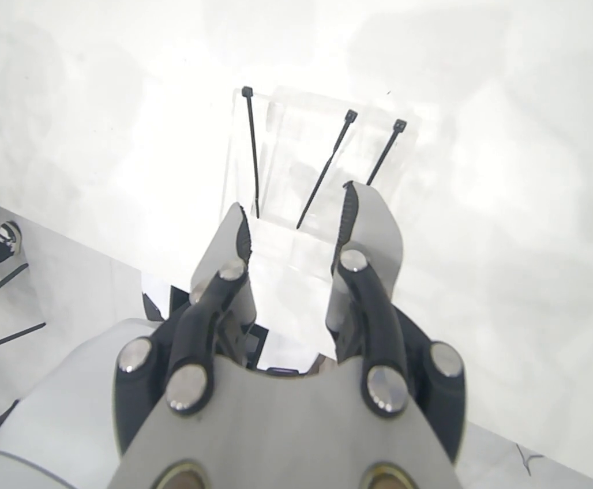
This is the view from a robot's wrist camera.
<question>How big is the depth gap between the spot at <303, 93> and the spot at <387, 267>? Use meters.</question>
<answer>0.063</answer>
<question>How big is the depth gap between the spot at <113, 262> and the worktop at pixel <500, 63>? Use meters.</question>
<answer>1.296</answer>
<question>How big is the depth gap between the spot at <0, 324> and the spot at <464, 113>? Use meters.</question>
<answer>2.024</answer>
